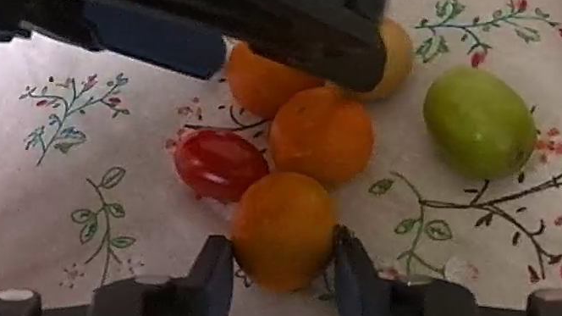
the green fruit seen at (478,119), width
It measures about 2.8 centimeters.
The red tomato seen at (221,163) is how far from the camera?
Somewhere near 18.5 centimeters.
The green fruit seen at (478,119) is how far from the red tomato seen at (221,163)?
They're about 7.5 centimeters apart.
